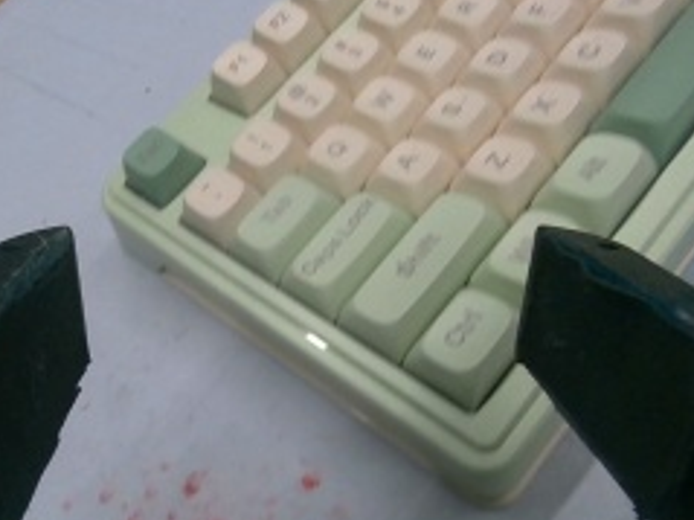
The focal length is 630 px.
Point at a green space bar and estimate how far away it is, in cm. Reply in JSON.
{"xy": [657, 111], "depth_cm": 13.7}
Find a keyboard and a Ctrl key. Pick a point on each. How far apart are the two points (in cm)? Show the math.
Keyboard: at (451, 103), depth ≈ 15.8 cm
Ctrl key: at (460, 358), depth ≈ 12.5 cm
Gap across the image ≈ 6.2 cm
Depth gap = 15.8 - 12.5 = 3.3 cm
Straight-line distance = sqrt(gap across the image^2 + depth gap^2) = sqrt(6.2^2 + 3.3^2) = 7.0 cm
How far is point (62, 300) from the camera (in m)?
0.098
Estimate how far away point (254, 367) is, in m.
0.176
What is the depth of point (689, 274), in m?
0.145
